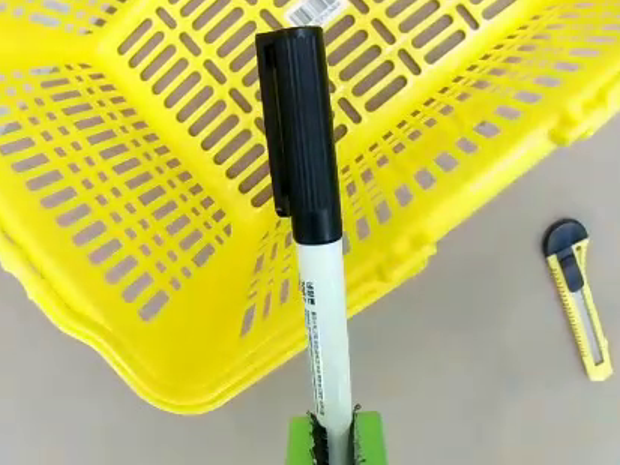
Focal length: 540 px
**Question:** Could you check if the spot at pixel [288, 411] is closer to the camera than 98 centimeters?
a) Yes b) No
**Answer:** a

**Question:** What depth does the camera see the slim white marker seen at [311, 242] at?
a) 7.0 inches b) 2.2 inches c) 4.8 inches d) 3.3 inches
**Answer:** c

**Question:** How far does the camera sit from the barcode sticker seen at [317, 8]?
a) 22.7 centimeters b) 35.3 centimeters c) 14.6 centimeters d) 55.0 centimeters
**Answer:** b

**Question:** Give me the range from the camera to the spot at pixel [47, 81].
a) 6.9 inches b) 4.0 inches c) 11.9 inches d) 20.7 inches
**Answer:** c

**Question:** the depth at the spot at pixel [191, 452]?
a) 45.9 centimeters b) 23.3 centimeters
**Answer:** a

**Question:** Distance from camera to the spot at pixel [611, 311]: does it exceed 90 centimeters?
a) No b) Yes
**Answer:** a

